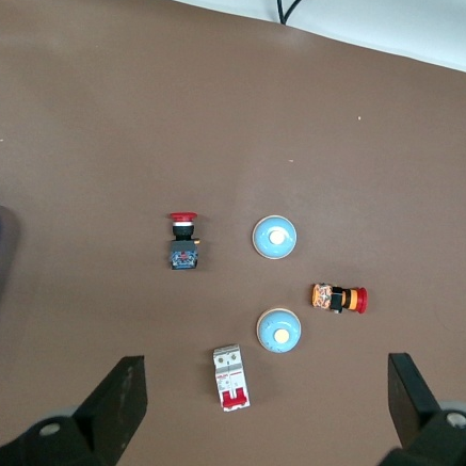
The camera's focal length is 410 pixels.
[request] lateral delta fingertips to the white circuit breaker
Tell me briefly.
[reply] Something like 67 millimeters left.
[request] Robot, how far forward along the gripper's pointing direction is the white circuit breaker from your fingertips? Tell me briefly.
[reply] 350 millimeters ahead.
